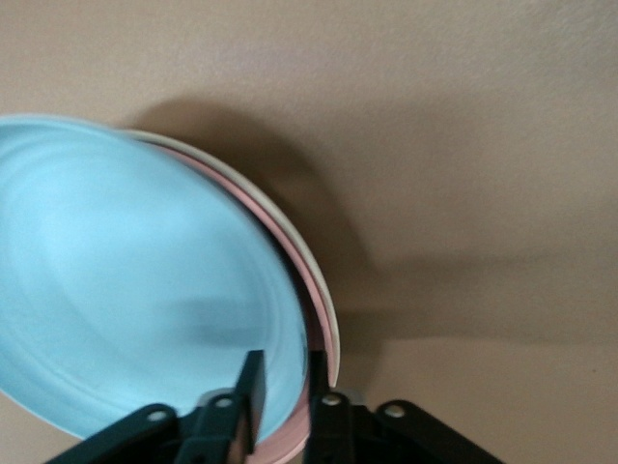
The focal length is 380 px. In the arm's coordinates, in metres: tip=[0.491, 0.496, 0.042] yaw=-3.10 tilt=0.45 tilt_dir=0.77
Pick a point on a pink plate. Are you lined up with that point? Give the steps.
Pink plate: pixel (290, 441)
Going straight down, the gripper lands at: (295, 354)
Error right in the picture ≈ 0.000 m
Error up in the picture ≈ -0.044 m
Picture right, in the arm's axes = (cos(yaw), sin(yaw)) = (cos(-3.10), sin(-3.10)) = (-0.999, -0.042)
Picture up, in the arm's axes = (-sin(yaw), cos(yaw)) = (0.042, -0.999)
Move = error right · picture right + error up · picture up = 0.000 · (-0.999, -0.042) + (-0.044) · (0.042, -0.999) = (-0.002, 0.044) m
Target = tip + move = (0.491, 0.496) + (-0.002, 0.044) = (0.489, 0.540) m
Length of the move = √((-0.002)² + 0.044²) = 0.044 m
Lined up (within 0.02 m)? 0.044 ≥ 0.02, so no
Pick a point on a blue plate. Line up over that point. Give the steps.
Blue plate: pixel (135, 280)
Going straight down, the gripper lands at: (295, 354)
Error right in the picture ≈ -0.088 m
Error up in the picture ≈ 0.022 m
Picture right, in the arm's axes = (cos(yaw), sin(yaw)) = (cos(-3.10), sin(-3.10)) = (-0.999, -0.042)
Picture up, in the arm's axes = (-sin(yaw), cos(yaw)) = (0.042, -0.999)
Move = error right · picture right + error up · picture up = -0.088 · (-0.999, -0.042) + 0.022 · (0.042, -0.999) = (0.089, -0.018) m
Target = tip + move = (0.491, 0.496) + (0.089, -0.018) = (0.580, 0.478) m
Length of the move = √(0.089² + (-0.018)²) = 0.091 m
Lined up before the move (within 0.02 m)? 0.091 ≥ 0.02, so no
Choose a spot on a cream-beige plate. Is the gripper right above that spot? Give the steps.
Cream-beige plate: pixel (294, 236)
Going straight down, the gripper lands at: (295, 354)
Error right in the picture ≈ 0.000 m
Error up in the picture ≈ 0.058 m
Picture right, in the arm's axes = (cos(yaw), sin(yaw)) = (cos(-3.10), sin(-3.10)) = (-0.999, -0.042)
Picture up, in the arm's axes = (-sin(yaw), cos(yaw)) = (0.042, -0.999)
Move = error right · picture right + error up · picture up = 0.000 · (-0.999, -0.042) + 0.058 · (0.042, -0.999) = (0.002, -0.058) m
Target = tip + move = (0.491, 0.496) + (0.002, -0.058) = (0.493, 0.438) m
Length of the move = √(0.002² + (-0.058)²) = 0.058 m
Lined up (within 0.02 m)? 0.058 ≥ 0.02, so no
